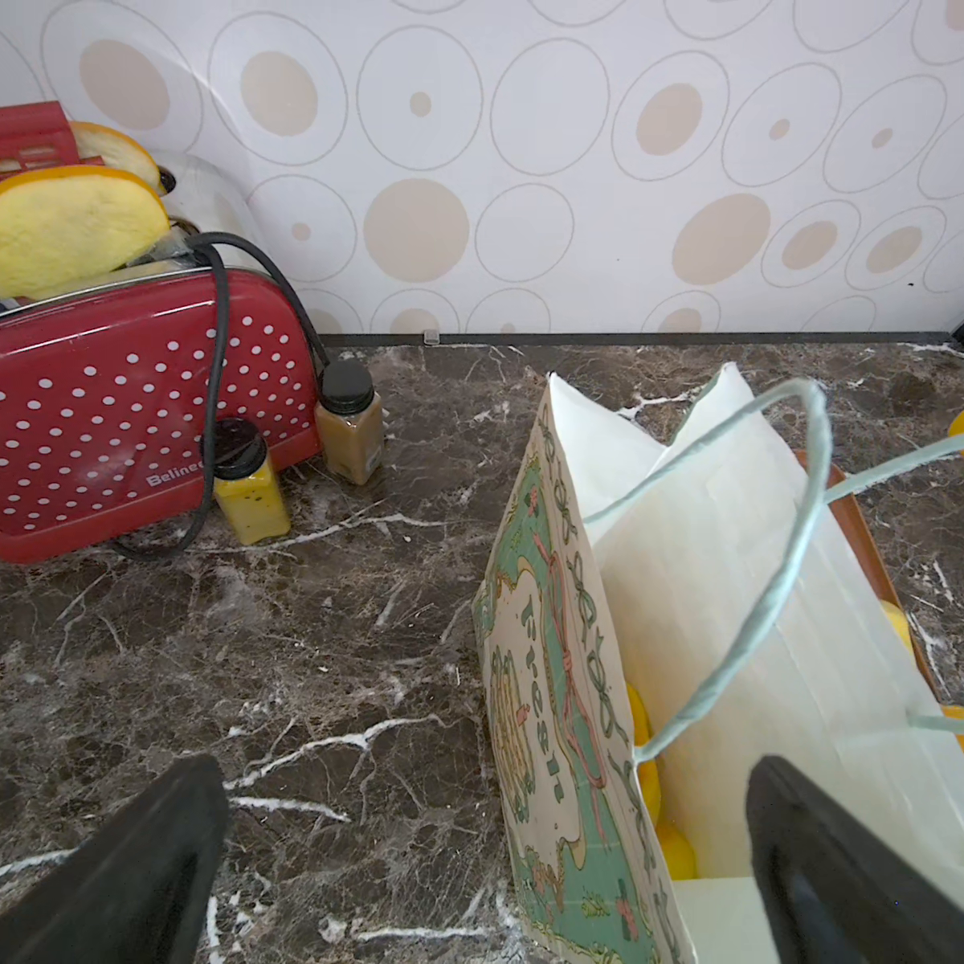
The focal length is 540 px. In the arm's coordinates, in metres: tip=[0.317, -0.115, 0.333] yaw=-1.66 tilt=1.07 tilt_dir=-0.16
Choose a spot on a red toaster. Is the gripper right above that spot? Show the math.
Red toaster: at (43, 403)
Where the gripper would land: (419, 849)
Error right in the image ≈ -0.245 m
Error up in the image ≈ 0.209 m
Image right, in the arm's axes = (cos(yaw), sin(yaw)) = (cos(-1.66), sin(-1.66)) = (-0.089, -0.996)
Image up, in the arm's axes = (-sin(yaw), cos(yaw)) = (0.996, -0.089)
Move = error right * image right + error up * image up = -0.245 * (-0.089, -0.996) + 0.209 * (0.996, -0.089) = (0.230, 0.225) m
Target = tip + move = (0.317, -0.115) + (0.230, 0.225) = (0.547, 0.110) m
Distance to move = sqrt(0.230^2 + 0.225^2) = 0.322 m
Lined up (within 0.02 m)? 0.322 >= 0.02, so no
